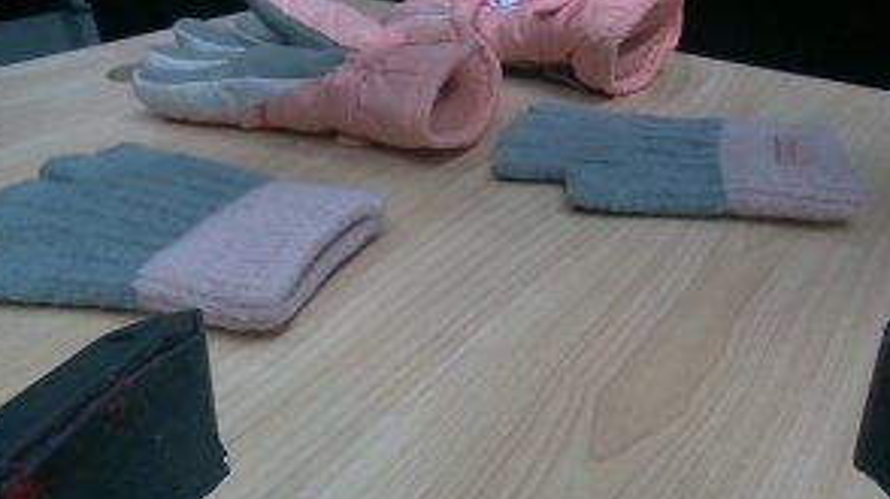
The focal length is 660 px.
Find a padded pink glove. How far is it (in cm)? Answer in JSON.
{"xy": [594, 22], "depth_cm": 36.3}
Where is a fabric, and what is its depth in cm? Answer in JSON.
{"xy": [146, 231], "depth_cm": 23.8}
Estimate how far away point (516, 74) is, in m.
0.420
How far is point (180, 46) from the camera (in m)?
0.387
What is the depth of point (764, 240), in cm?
25.8
